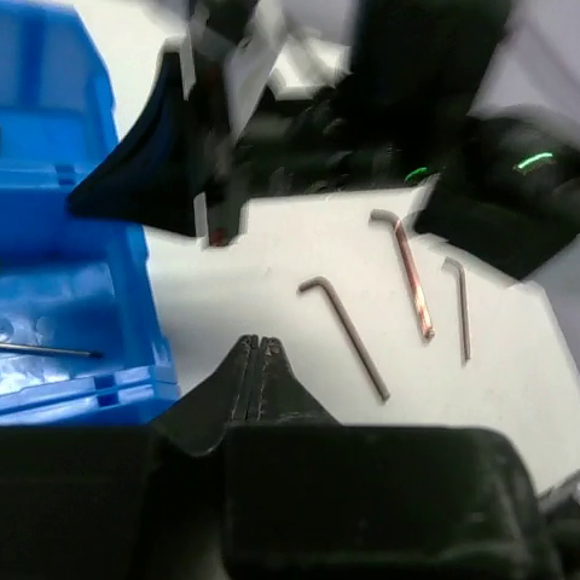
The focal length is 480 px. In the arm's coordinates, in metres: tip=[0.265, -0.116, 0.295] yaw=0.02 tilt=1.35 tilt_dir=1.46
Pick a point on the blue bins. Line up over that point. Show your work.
Blue bins: at (135, 314)
Spot straight below the gripper: (86, 445)
Offset right in the image ≈ 0.016 m
Offset up in the image ≈ 0.101 m
Image right, in the arm's axes = (cos(yaw), sin(yaw)) = (cos(0.02), sin(0.02)) = (1.000, 0.020)
Image up, in the arm's axes = (-sin(yaw), cos(yaw)) = (-0.020, 1.000)
Move = offset right × image right + offset up × image up = 0.016 × (1.000, 0.020) + 0.101 × (-0.020, 1.000) = (0.014, 0.101) m
New position = tip + move = (0.265, -0.116) + (0.014, 0.101) = (0.279, -0.015) m
Length of the move = √(0.014² + 0.101²) = 0.102 m
Already lined up (within 0.02 m)? 0.102 ≥ 0.02, so no
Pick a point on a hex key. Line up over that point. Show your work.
Hex key: at (348, 332)
Spot straight below the gripper: (86, 445)
Offset right in the image ≈ 0.265 m
Offset up in the image ≈ 0.142 m
Image right, in the arm's axes = (cos(yaw), sin(yaw)) = (cos(0.02), sin(0.02)) = (1.000, 0.020)
Image up, in the arm's axes = (-sin(yaw), cos(yaw)) = (-0.020, 1.000)
Move = offset right × image right + offset up × image up = 0.265 × (1.000, 0.020) + 0.142 × (-0.020, 1.000) = (0.262, 0.147) m
New position = tip + move = (0.265, -0.116) + (0.262, 0.147) = (0.527, 0.031) m
Length of the move = √(0.262² + 0.147²) = 0.300 m
Already lined up (within 0.02 m)? 0.300 ≥ 0.02, so no
